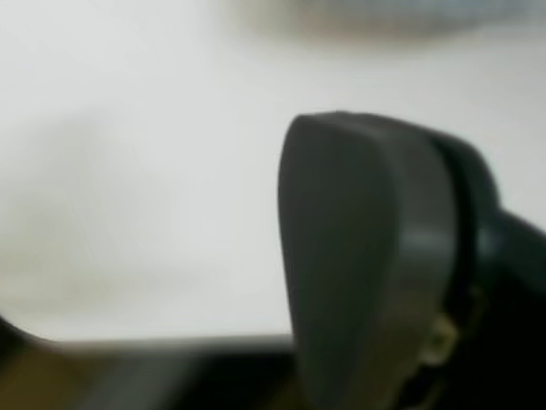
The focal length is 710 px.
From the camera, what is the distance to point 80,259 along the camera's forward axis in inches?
12.27

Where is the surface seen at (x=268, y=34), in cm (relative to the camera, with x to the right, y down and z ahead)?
(-0.3, -5.3, 23.1)

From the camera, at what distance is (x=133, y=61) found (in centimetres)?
25.6

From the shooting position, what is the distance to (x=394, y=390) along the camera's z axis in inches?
3.35

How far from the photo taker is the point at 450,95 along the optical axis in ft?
0.709

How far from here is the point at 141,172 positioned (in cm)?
27.9

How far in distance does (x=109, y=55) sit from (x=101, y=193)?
6.1cm

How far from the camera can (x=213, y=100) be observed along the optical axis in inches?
9.87

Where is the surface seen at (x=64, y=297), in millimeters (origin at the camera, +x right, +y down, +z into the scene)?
(-97, 44, 326)

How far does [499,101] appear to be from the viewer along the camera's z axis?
21.2 centimetres

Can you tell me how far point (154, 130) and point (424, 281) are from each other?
0.201 m

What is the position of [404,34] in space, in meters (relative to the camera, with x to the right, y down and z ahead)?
(0.034, -0.047, 0.213)

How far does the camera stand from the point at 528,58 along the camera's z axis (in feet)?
0.668

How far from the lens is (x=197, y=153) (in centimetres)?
26.4
